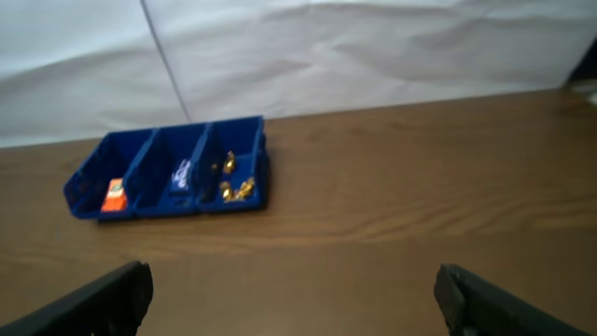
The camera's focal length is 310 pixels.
camera to the surface at (165, 273) distance pls
(Unit: cm) Leave out the unit.
Answer:
40.9
Quick one: depth of the surface at (69, 166) in cm? Leave out the unit.
Answer:
63.8
i need the depth for the surface at (449, 203)
(Unit: cm) Leave out the unit.
Answer:
43.8
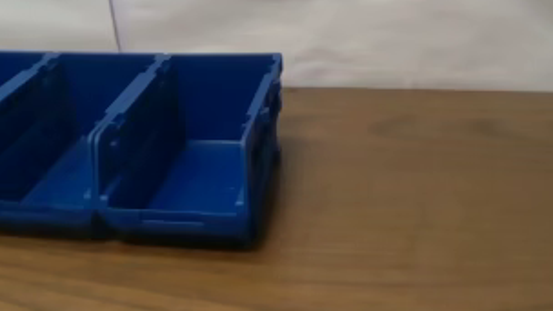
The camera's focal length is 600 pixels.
camera to the surface at (302, 224) distance pls
(Unit: cm) Leave out the unit.
Answer:
41.4
Quick one: depth of the surface at (348, 222) in cm? Leave out the unit.
Answer:
41.3
i need the depth for the surface at (73, 295)
(Unit: cm) Leave out the unit.
Answer:
36.1
